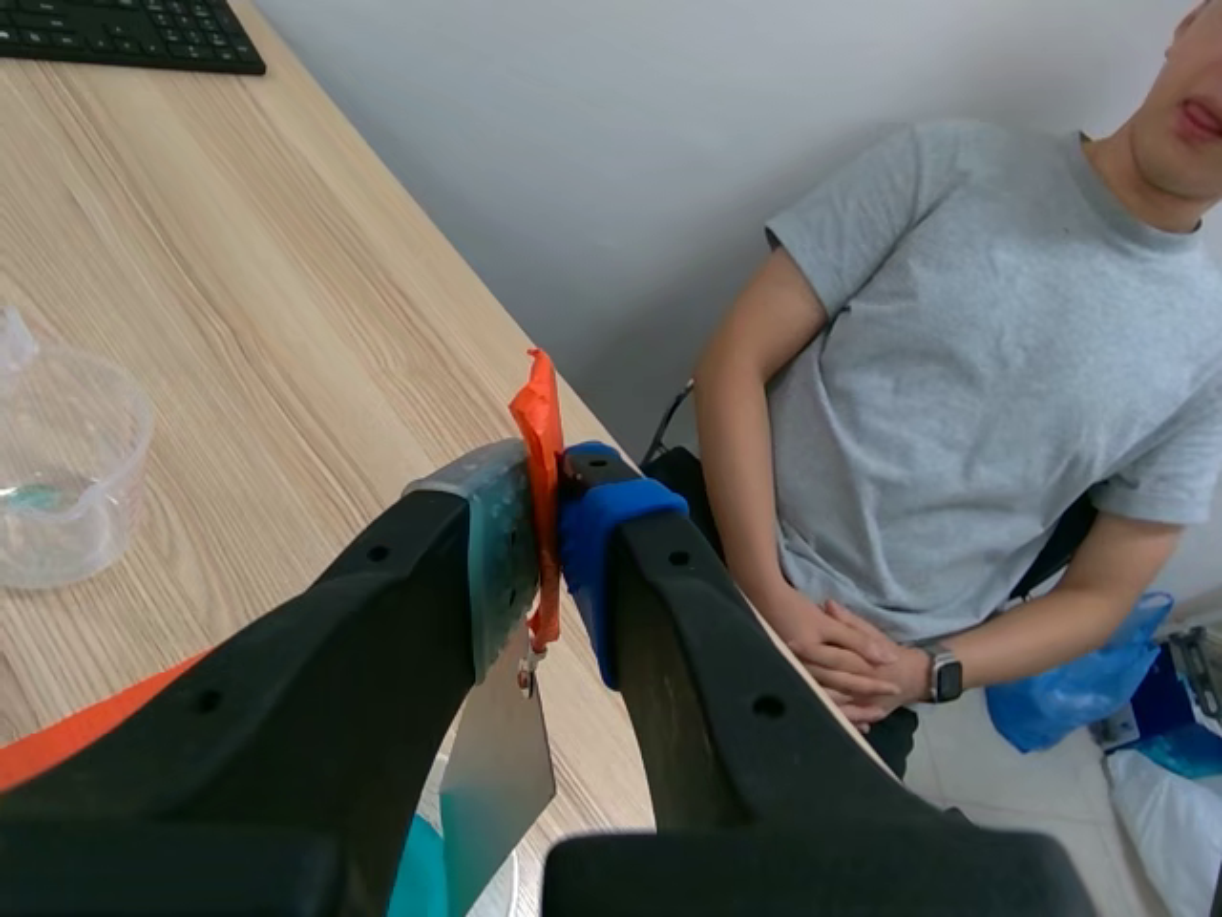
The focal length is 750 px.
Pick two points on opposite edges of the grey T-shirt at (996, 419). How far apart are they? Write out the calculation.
Actual size ≈ 52.3 cm
Opposite edges: (993, 126), (998, 606)
Size in the image = sqrt((998 - 993)^2 + (606 - 126)^2) = 480 px
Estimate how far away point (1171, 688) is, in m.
1.834
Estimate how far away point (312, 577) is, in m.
0.422
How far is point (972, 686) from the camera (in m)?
0.792
